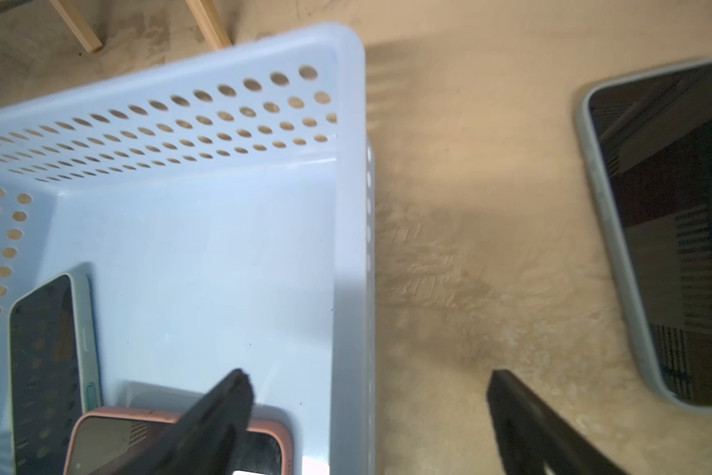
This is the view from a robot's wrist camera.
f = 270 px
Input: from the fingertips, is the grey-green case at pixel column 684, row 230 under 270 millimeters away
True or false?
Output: True.
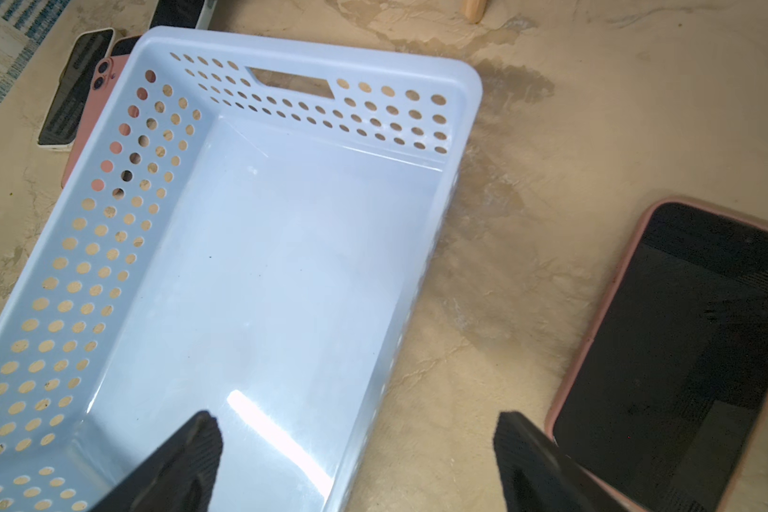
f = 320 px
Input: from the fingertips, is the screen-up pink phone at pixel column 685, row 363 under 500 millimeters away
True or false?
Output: True.
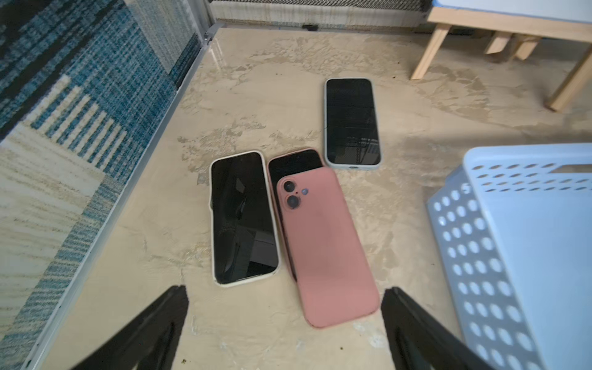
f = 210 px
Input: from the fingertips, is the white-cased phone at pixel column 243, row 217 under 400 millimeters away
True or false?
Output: True.
